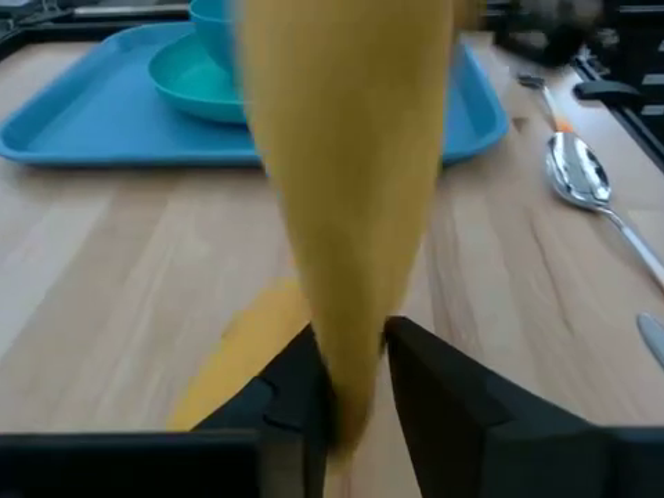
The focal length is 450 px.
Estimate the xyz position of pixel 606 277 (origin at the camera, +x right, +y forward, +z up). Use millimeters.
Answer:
(164, 273, -17)

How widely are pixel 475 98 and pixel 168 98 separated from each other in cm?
28.6

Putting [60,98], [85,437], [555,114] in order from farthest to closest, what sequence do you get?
[60,98], [555,114], [85,437]

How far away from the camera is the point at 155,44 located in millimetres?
600

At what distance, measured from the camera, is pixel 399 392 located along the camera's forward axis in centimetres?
9.5

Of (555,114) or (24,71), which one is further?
(24,71)

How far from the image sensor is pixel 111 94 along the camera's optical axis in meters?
0.491

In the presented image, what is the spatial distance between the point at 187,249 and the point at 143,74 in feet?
1.104

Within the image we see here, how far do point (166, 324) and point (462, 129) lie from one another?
0.299 meters

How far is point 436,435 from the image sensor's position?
0.075m

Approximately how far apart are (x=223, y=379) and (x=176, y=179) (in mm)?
210

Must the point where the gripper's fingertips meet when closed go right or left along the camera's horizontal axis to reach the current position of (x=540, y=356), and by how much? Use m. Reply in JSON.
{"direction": "right", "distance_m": 0.102}

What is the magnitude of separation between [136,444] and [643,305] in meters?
0.293

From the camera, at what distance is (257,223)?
0.320 m

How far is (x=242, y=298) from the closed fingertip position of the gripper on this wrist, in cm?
17.0

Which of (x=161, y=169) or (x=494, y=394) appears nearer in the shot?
(x=494, y=394)

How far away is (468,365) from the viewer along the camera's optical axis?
0.078m

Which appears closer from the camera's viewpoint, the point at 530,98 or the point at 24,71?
the point at 530,98

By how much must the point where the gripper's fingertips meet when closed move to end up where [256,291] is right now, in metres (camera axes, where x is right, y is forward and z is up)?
(-0.052, 0.162, -0.005)

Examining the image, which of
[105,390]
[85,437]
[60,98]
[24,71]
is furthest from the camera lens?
[24,71]

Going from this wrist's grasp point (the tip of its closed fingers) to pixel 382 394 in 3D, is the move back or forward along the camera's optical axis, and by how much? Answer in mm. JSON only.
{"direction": "forward", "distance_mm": 103}

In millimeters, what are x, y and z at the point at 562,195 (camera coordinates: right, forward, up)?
(164, 326, 38)

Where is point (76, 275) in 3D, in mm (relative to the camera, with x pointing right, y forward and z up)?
(-168, 286, -18)

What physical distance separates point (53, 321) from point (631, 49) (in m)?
0.738

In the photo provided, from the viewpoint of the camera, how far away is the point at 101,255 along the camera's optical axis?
11.80 inches

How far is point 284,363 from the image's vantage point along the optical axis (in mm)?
79

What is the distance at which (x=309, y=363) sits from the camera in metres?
0.079
